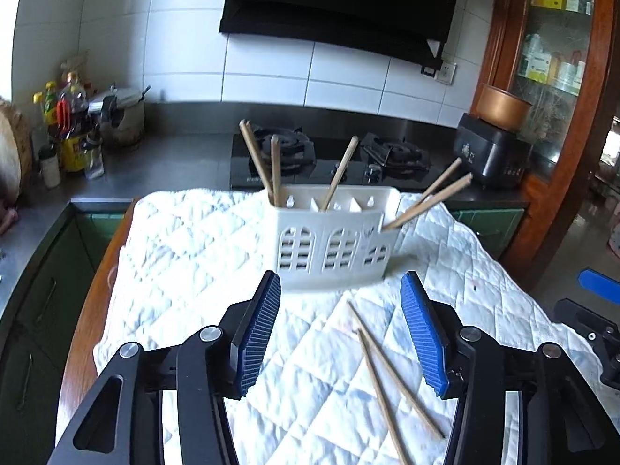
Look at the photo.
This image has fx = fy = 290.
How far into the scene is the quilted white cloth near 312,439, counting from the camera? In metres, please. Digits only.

0.221

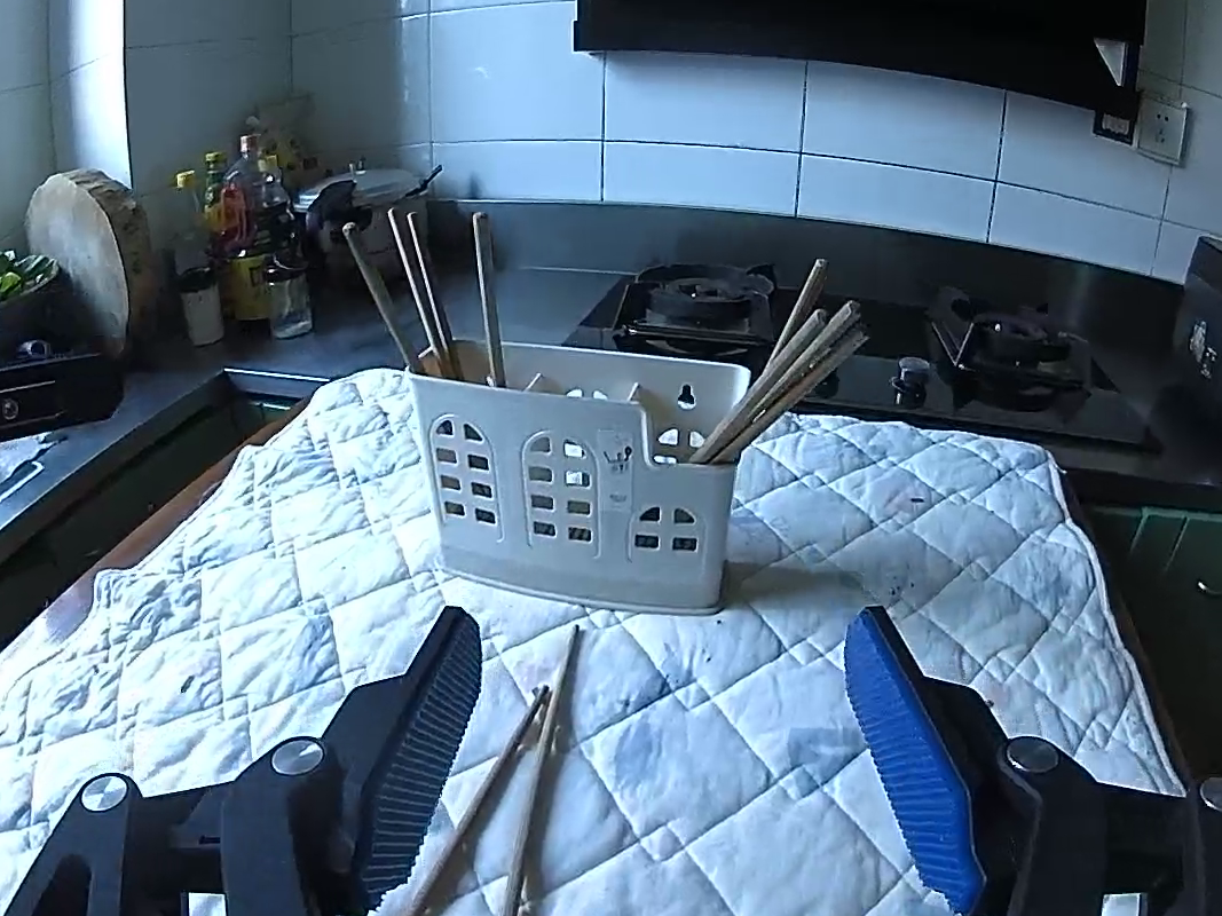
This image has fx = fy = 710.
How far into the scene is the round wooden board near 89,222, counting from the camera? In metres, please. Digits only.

0.682

